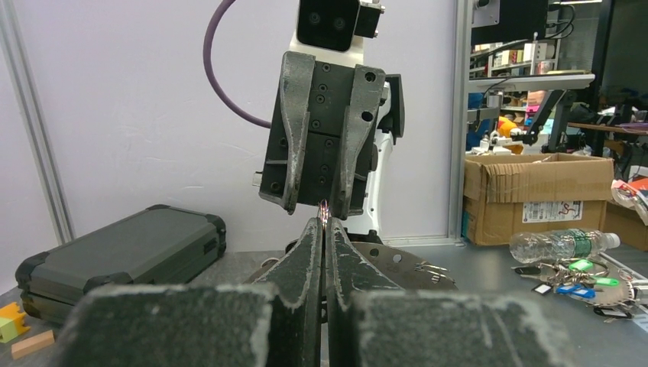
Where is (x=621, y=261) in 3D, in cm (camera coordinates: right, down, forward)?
(61.8, 16.3, 69.1)

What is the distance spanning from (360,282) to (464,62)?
0.776 meters

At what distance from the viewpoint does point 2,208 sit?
28.76 inches

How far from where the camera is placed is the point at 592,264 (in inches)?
25.32

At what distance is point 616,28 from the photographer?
130.95 inches

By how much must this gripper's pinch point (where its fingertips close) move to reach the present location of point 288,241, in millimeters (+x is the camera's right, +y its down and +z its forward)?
(-105, 130, 720)

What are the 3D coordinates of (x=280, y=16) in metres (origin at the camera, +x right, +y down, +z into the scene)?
(-0.107, -0.374, 0.732)

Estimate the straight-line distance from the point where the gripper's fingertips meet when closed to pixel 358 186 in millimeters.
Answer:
87

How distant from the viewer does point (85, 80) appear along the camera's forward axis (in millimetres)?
782

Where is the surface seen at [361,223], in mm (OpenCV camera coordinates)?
(50, 61, 517)

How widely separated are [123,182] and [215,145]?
10.51 inches

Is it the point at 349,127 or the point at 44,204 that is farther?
the point at 44,204

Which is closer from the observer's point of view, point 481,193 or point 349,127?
point 349,127

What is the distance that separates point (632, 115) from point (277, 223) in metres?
3.727

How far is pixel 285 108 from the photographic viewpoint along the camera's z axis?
20.3 cm

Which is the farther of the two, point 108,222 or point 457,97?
point 108,222

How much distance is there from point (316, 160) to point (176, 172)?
2.331 feet

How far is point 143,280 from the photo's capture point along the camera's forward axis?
570 mm

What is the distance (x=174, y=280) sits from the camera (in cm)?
65.0

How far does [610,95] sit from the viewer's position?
3456mm

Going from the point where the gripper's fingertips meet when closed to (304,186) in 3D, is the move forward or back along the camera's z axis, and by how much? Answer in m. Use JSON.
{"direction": "forward", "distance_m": 0.083}

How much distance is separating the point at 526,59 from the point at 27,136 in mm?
4218

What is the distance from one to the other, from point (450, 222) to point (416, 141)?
8.76 inches

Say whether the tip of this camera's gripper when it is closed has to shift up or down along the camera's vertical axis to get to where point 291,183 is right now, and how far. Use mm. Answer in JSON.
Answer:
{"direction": "up", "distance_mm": 19}

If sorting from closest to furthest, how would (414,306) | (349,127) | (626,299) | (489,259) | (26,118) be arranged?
(414,306) → (349,127) → (626,299) → (489,259) → (26,118)

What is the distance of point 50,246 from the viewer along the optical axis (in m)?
0.840

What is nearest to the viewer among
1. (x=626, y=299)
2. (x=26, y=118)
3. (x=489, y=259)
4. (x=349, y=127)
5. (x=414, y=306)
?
(x=414, y=306)
